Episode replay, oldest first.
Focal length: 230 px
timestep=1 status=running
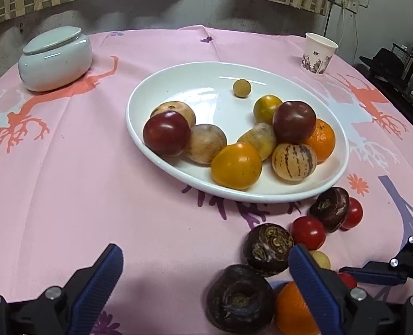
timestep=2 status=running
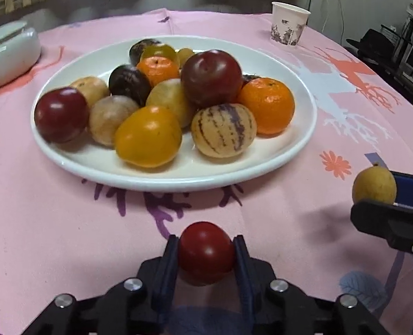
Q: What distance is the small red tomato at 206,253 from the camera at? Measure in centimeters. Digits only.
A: 10.4
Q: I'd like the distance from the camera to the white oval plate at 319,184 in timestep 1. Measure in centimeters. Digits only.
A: 19.0
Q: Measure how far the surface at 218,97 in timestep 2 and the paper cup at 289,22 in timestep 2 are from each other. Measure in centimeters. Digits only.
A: 32.2
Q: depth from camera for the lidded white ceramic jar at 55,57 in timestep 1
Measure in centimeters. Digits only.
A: 27.4
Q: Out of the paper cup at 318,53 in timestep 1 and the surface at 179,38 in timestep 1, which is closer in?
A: paper cup at 318,53 in timestep 1
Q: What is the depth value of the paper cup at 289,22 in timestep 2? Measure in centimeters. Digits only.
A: 33.5
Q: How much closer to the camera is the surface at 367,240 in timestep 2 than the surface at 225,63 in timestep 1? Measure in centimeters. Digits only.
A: 19.9
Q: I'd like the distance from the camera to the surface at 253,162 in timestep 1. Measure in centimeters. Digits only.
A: 18.7
